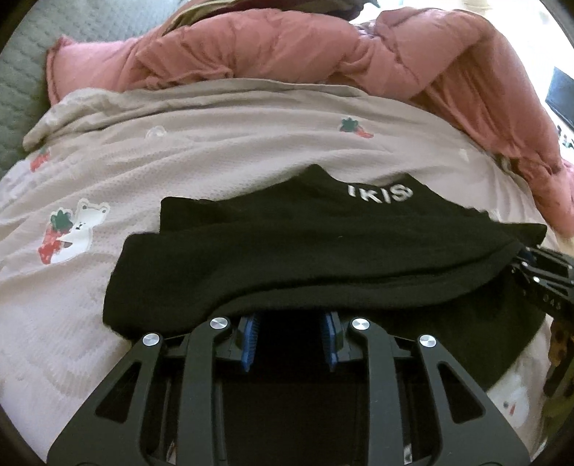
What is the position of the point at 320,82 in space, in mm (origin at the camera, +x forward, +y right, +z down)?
(372, 68, -300)

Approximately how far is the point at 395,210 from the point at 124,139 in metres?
0.375

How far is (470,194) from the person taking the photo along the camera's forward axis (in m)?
0.277

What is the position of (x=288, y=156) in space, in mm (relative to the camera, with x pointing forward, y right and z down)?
(249, 2, -88)

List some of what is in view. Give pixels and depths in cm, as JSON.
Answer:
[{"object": "puffy pink jacket", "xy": [288, 43], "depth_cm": 30.3}, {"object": "black garment", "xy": [307, 243], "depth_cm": 14.7}, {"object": "pale printed blanket", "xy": [223, 155], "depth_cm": 23.2}]

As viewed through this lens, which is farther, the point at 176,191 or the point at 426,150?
the point at 426,150

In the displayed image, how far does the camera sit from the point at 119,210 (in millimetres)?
174

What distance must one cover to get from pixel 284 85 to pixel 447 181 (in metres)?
0.322

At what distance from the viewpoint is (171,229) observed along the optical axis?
154mm

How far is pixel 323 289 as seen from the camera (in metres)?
0.112

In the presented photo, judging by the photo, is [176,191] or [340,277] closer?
[340,277]

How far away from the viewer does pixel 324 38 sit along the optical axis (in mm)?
303

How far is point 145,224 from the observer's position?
0.556 ft

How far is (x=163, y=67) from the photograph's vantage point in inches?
10.73

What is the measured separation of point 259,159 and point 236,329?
19.6 centimetres

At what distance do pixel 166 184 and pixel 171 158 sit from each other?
1.44 inches

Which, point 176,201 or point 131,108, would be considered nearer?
point 176,201

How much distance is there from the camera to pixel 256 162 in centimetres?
23.6
